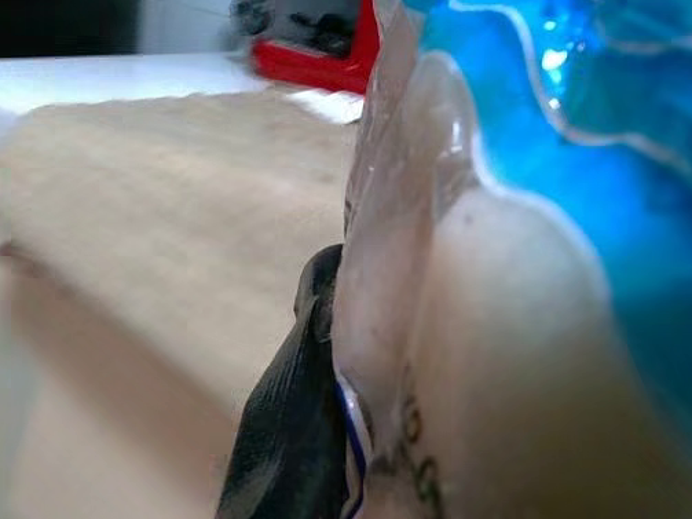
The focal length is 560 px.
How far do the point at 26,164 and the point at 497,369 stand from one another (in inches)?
12.04

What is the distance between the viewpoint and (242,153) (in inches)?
12.16

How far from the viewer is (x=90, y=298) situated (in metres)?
0.27

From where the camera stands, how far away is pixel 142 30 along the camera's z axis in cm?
83.5

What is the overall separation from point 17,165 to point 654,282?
0.32 m

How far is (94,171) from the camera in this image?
286 mm

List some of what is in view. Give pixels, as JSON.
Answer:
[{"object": "blue bag", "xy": [584, 179]}]

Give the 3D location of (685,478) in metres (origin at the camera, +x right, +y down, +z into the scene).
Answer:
(0.030, 0.020, 0.050)

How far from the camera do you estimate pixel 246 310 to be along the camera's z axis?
0.867 ft

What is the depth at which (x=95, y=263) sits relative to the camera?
0.890ft

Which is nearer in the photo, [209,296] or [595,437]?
[595,437]

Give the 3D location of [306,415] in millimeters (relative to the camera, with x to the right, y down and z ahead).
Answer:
(-4, 17, 64)

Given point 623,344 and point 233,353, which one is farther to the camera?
point 233,353

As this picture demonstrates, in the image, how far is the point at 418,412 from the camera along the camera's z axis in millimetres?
63

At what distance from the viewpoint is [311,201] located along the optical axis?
268 millimetres

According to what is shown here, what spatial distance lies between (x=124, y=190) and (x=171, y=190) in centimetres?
2.5

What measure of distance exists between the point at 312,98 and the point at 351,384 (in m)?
0.53
